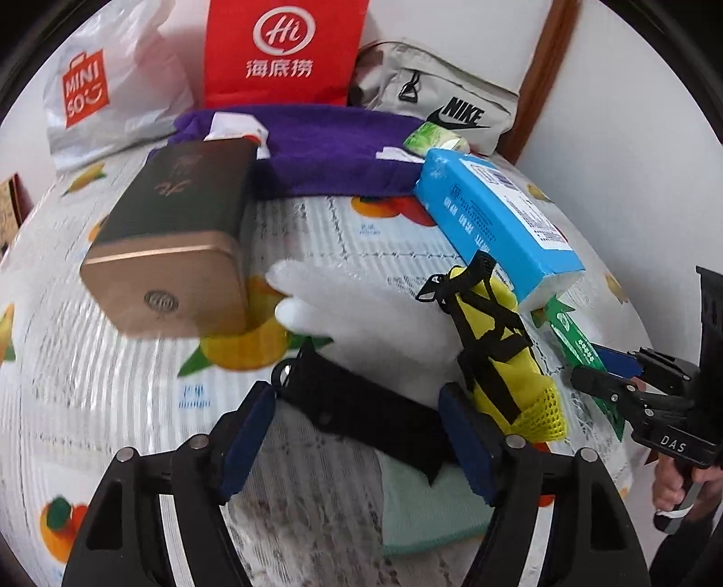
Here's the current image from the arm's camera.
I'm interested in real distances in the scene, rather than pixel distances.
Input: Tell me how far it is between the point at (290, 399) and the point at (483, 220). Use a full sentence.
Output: Taking depth into account, the point at (290, 399) and the point at (483, 220) are 17.7 cm apart.
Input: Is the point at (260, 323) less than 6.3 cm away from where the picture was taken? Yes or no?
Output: no
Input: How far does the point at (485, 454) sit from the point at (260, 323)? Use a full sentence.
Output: The point at (485, 454) lies at a distance from the point at (260, 323) of about 12.4 cm.
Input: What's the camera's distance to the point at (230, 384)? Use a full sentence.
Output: Seen from the camera, the point at (230, 384) lies at a depth of 12.2 cm.
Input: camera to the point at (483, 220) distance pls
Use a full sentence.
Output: The point at (483, 220) has a depth from the camera of 18.3 cm.
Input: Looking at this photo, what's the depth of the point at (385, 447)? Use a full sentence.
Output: The range from the camera to the point at (385, 447) is 11.7 cm.
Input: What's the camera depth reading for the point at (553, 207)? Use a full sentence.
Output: Measured from the camera, the point at (553, 207) is 40.1 cm away.
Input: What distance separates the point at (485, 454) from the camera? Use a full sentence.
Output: From the lens, the point at (485, 454) is about 6.6 cm away.
